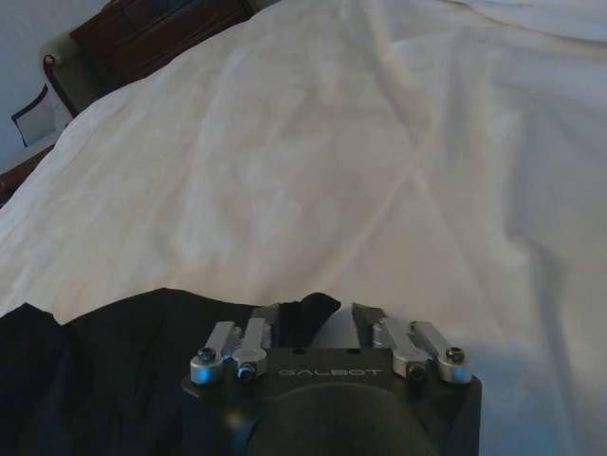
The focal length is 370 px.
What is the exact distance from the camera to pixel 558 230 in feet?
0.645

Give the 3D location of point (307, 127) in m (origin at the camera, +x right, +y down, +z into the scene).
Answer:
(0.009, -0.113, 0.404)

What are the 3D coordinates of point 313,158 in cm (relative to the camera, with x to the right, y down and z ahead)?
(1.3, -7.1, 36.0)

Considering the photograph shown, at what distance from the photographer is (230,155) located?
17.42 inches

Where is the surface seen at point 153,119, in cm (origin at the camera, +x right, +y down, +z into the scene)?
(-29.5, -22.6, 74.2)

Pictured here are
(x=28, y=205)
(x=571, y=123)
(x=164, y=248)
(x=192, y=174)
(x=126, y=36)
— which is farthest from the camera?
(x=126, y=36)

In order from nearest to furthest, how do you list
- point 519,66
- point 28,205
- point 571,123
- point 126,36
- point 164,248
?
point 571,123 → point 519,66 → point 164,248 → point 28,205 → point 126,36

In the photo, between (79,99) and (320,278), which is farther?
(79,99)

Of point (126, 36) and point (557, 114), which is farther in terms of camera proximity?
point (126, 36)

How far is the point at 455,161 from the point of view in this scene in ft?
0.883

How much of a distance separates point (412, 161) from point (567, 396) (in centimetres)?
19.4

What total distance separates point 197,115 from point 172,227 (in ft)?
0.967

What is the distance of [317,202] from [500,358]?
0.615 ft

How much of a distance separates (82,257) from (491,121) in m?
0.460

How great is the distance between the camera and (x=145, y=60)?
2.581 m

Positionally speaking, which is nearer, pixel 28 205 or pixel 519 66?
pixel 519 66

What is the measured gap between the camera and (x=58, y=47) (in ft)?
7.774

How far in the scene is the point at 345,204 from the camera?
0.980ft

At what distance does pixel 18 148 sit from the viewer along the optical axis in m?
3.421

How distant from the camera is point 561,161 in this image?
0.225 meters

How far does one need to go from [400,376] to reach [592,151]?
0.644ft

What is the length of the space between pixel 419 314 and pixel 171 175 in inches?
15.58

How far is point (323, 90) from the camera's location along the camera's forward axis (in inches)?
17.75
